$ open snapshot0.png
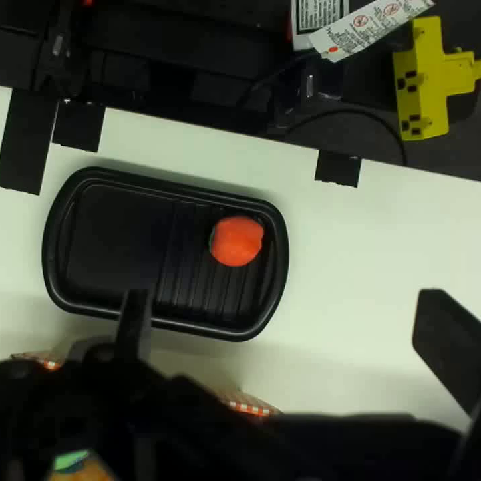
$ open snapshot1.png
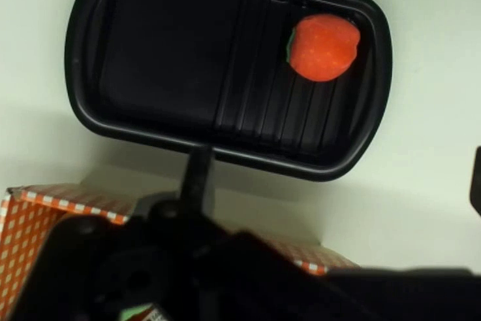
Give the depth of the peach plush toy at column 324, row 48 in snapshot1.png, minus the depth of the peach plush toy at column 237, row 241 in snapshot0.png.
-13.6 centimetres

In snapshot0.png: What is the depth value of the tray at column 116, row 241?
roughly 53.8 centimetres

